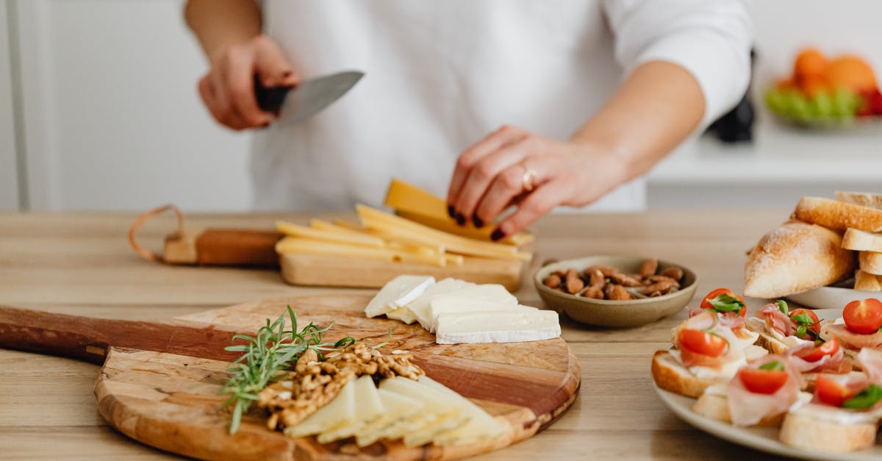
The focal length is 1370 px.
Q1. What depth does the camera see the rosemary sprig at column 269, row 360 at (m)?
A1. That's 0.917 m.

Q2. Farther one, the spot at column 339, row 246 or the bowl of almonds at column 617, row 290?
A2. The spot at column 339, row 246 is further.

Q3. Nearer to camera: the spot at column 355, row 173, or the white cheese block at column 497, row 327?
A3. Looks like the white cheese block at column 497, row 327.

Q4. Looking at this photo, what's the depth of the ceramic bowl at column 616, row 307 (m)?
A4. The camera is 1.055 m from the ceramic bowl at column 616, row 307.

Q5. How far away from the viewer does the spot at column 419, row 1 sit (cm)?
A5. About 147.5 cm from the camera.

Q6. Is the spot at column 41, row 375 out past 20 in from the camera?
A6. Yep.

